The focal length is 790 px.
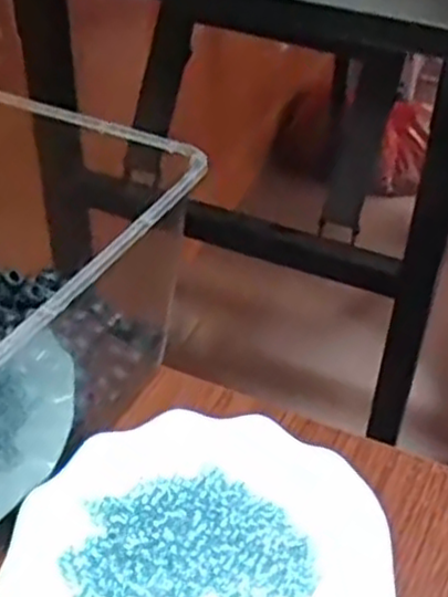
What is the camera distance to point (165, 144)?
45.5 centimetres

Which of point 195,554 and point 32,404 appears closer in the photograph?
point 195,554

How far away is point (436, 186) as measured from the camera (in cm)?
59.0

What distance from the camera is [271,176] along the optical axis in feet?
5.67

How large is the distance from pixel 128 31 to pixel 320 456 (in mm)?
439

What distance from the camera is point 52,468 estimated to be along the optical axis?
0.42m

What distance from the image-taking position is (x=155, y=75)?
721mm

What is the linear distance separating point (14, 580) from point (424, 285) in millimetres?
414

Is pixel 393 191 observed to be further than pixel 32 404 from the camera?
Yes

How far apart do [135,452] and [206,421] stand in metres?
0.04

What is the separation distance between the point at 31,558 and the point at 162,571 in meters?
0.06

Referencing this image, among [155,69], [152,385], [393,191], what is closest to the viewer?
[152,385]

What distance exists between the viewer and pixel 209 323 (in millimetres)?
1495

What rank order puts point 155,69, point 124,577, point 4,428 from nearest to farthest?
point 124,577
point 4,428
point 155,69

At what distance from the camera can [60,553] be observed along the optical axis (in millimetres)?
388

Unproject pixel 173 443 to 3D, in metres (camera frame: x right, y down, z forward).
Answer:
(-0.028, 0.081, 0.437)

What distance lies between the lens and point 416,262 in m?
0.65

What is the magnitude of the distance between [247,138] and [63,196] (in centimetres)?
104.3

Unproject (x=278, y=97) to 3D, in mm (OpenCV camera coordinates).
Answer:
(110, -402, 1611)

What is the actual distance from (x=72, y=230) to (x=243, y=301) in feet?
2.25

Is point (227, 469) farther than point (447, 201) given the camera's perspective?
No

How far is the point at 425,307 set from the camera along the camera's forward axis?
2.179 feet

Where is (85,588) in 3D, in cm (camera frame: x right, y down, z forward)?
(-6.7, 14.1, 37.8)
